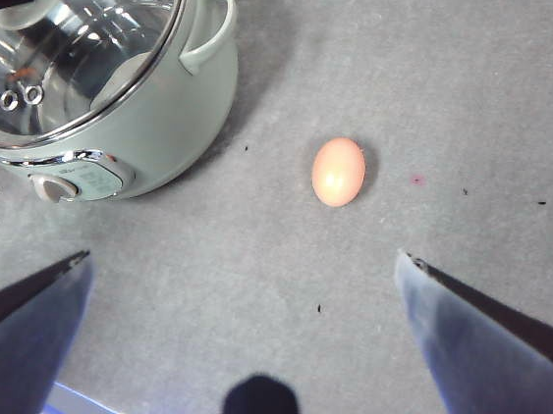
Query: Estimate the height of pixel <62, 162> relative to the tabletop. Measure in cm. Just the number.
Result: 11.2
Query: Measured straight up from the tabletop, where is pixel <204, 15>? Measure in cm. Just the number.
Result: 11.2
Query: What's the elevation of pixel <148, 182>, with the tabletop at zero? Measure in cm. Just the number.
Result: 4.2
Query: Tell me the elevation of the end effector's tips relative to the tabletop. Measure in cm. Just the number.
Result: 23.8
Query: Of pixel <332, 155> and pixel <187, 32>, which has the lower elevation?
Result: pixel <332, 155>
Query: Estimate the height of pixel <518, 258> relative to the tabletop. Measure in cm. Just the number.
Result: 0.0
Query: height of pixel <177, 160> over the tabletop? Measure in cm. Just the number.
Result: 4.4
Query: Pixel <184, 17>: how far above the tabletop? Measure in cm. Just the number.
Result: 12.8
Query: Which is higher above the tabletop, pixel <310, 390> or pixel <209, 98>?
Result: pixel <209, 98>
